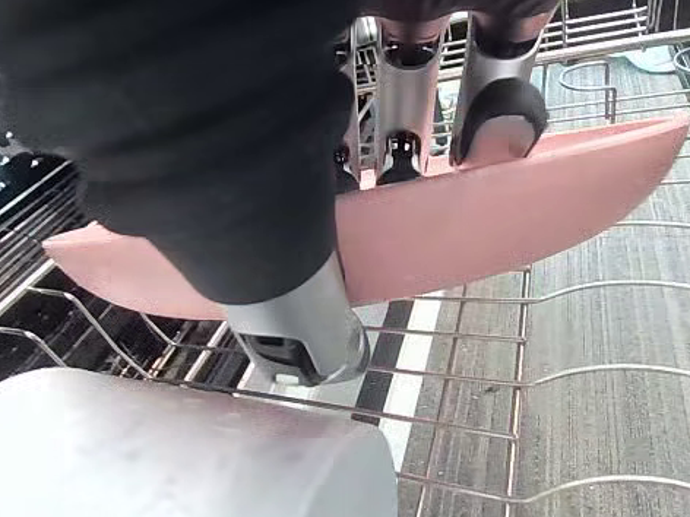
What distance is there between the plate seen at (x=506, y=224) and the cup seen at (x=142, y=482), in centimeters? Use a full sentence. Measured point to point, the plate seen at (x=506, y=224) and the cup seen at (x=142, y=482) are 9.4 cm apart.
which is nearer, the spot at pixel (x=22, y=468) or the spot at pixel (x=179, y=235)
Use a full sentence. In the depth comparison of the spot at pixel (x=22, y=468) and the spot at pixel (x=179, y=235), the closer one is the spot at pixel (x=179, y=235).
Where along the depth axis is the plate seen at (x=506, y=224), counting from the camera, in centimeters? Use a full sentence. The plate seen at (x=506, y=224) has a depth from the camera of 9.6 cm.
in the picture how much farther away the cup seen at (x=142, y=482) is than the spot at pixel (x=154, y=199)
(Unit: centimeters) Use a full sentence. Relative to the camera, the cup seen at (x=142, y=482) is deeper than the spot at pixel (x=154, y=199) by 3.4 cm.
Camera distance of the spot at pixel (x=407, y=260), in centimeters? Use a full sentence. The spot at pixel (x=407, y=260) is at a depth of 9.4 cm.
